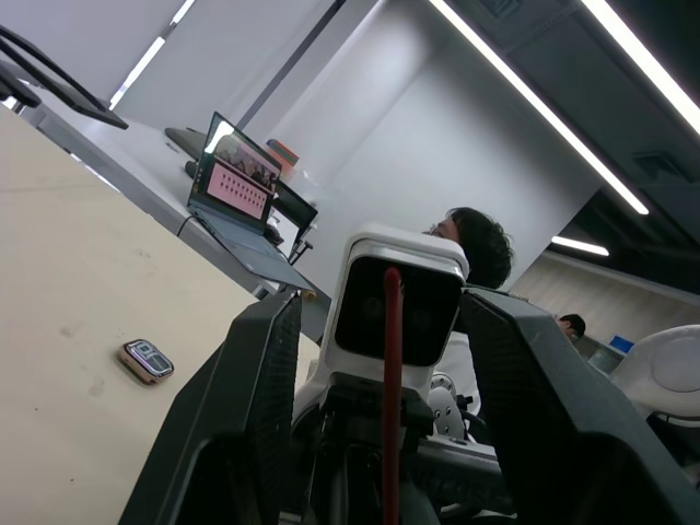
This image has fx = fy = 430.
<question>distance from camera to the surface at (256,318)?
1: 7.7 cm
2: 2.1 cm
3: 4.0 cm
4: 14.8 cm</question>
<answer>1: 7.7 cm</answer>
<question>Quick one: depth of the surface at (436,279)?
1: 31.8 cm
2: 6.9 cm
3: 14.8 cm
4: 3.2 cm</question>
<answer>3: 14.8 cm</answer>
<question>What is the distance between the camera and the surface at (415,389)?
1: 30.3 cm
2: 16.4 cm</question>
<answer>2: 16.4 cm</answer>
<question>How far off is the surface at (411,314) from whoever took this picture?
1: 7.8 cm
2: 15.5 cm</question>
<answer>2: 15.5 cm</answer>
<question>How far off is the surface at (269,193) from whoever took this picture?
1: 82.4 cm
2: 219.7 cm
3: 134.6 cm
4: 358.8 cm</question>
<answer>3: 134.6 cm</answer>
